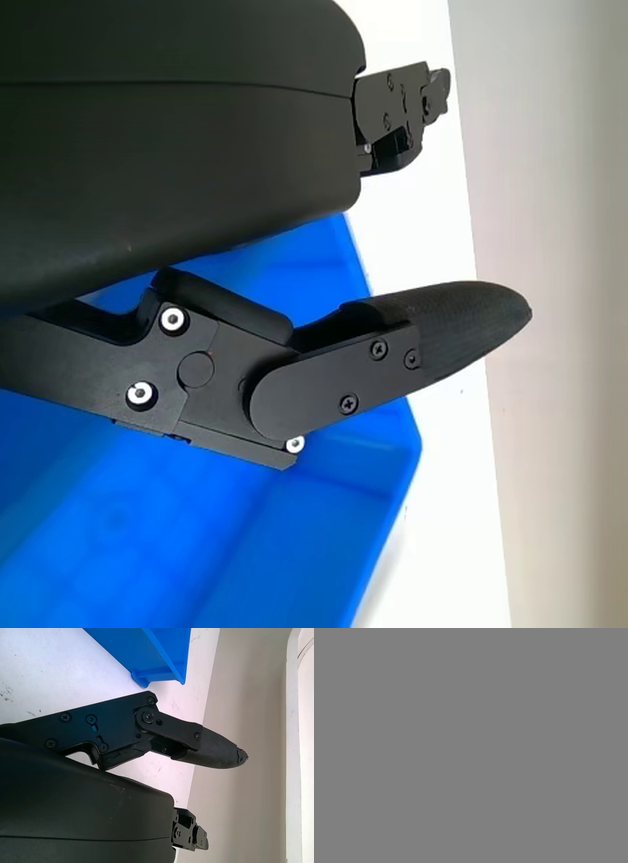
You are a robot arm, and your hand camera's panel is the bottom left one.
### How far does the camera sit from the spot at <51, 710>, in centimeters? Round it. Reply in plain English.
The z-distance from the camera to the spot at <51, 710> is 15cm.

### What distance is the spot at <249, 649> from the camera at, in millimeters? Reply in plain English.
Seen from the camera, the spot at <249, 649> lies at a depth of 483mm.

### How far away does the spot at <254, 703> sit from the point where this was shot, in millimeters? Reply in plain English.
In this image, the depth of the spot at <254, 703> is roughly 432mm.

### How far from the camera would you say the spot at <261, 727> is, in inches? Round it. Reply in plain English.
From the lens, the spot at <261, 727> is about 16in away.

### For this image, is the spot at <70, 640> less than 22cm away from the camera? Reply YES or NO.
YES.

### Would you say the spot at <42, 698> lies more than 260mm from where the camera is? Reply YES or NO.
NO.

